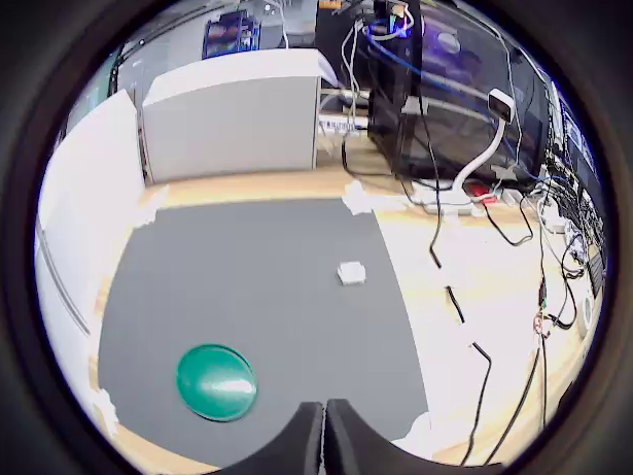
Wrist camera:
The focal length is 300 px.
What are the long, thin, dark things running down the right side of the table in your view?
Cables
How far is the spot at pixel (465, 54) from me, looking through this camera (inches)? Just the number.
11.8
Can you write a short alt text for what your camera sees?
A fisheye view of a cluttered workbench with a dark grey mat in the middle and cables along the right side.
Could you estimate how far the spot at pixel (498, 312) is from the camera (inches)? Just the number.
11.4
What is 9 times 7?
63
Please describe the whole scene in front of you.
I'm looking down at a light wooden table with a dark grey mat on it, holding a round green dish-like object and a small white block. White panels stand behind and to the left of the mat, and cables and electronic equipment fill the right side and back. The tips of my dark gripper show at the bottom edge.
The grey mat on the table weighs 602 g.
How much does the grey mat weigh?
602 g
